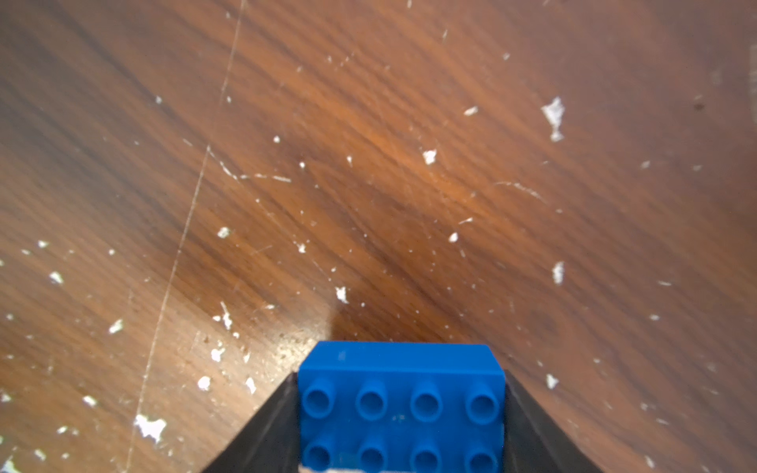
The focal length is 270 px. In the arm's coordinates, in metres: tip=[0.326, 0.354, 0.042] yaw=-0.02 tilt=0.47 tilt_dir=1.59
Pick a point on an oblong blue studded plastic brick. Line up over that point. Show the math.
Oblong blue studded plastic brick: pixel (402, 392)
Going straight down, the gripper lands at: (393, 389)
Error right in the image ≈ 0.003 m
Error up in the image ≈ 0.009 m
Image right, in the arm's axes = (cos(yaw), sin(yaw)) = (cos(-0.02), sin(-0.02)) = (1.000, -0.020)
Image up, in the arm's axes = (-sin(yaw), cos(yaw)) = (0.020, 1.000)
Move = error right × image right + error up × image up = 0.003 × (1.000, -0.020) + 0.009 × (0.020, 1.000) = (0.003, 0.009) m
New position = tip + move = (0.326, 0.354) + (0.003, 0.009) = (0.329, 0.363) m
Distance to move = √(0.003² + 0.009²) = 0.009 m
Lined up before the move (within 0.02 m)? 0.009 < 0.02, so yes
